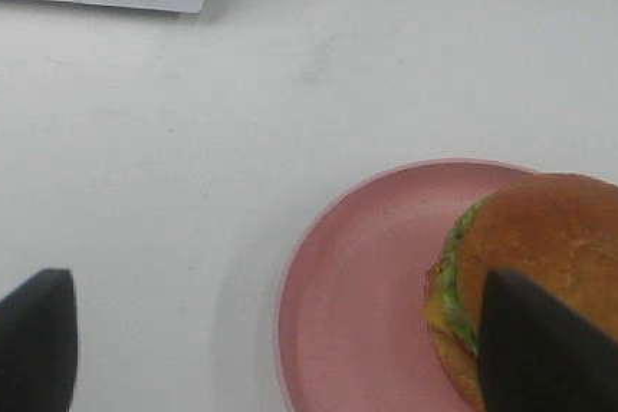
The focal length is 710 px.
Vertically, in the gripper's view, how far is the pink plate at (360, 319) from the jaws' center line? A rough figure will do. 153 millimeters down
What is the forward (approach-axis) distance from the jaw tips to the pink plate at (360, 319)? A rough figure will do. 213 millimeters
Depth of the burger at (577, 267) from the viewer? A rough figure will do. 287 millimeters
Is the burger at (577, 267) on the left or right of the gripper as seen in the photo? Right
